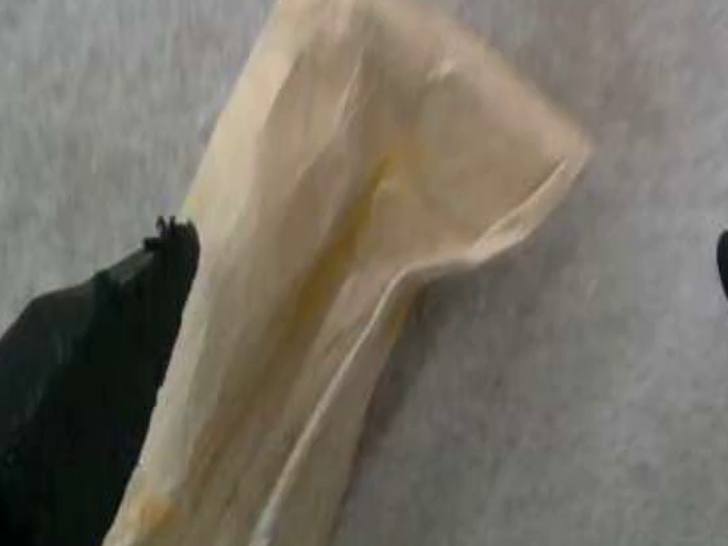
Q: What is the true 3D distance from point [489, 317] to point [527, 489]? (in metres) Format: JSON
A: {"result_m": 0.038}
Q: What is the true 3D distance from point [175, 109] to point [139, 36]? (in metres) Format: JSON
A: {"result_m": 0.026}
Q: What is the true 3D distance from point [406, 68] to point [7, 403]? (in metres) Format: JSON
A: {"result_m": 0.091}
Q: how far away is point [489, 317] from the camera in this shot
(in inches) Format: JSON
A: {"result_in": 7.5}
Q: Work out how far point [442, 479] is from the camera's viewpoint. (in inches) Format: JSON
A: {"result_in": 7.2}
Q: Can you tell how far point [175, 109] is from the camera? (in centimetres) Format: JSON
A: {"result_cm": 21.7}
